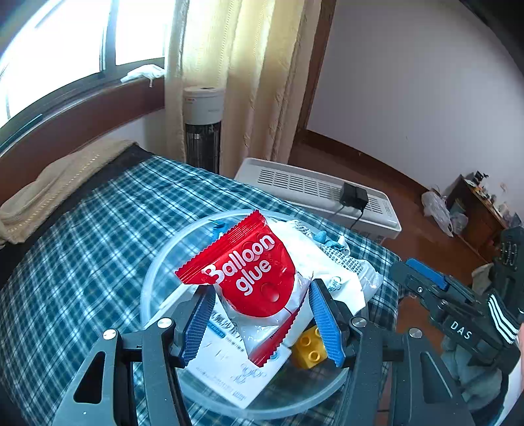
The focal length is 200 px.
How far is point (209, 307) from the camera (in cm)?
9.8
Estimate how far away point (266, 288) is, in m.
0.104
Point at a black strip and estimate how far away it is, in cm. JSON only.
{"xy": [133, 156], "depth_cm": 37.1}
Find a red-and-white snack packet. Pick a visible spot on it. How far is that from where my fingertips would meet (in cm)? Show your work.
Where the fingertips would meet: at (262, 282), depth ≈ 13.1 cm
Red-and-white snack packet: at (261, 289), depth ≈ 10.3 cm
Ahead = object depth - fingertip depth = 10.3 - 13.1 = -2.8 cm
Right of the fingertips ≈ -0.1 cm
Down from the fingertips ≈ -0.4 cm
Total distance = sqrt(ahead^2 + right^2 + down^2) = sqrt((-2.8)^2 + (-0.1)^2 + (-0.4)^2) = 2.8 cm
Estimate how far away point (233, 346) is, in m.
0.132
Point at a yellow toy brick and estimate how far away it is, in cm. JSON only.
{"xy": [308, 351], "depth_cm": 14.2}
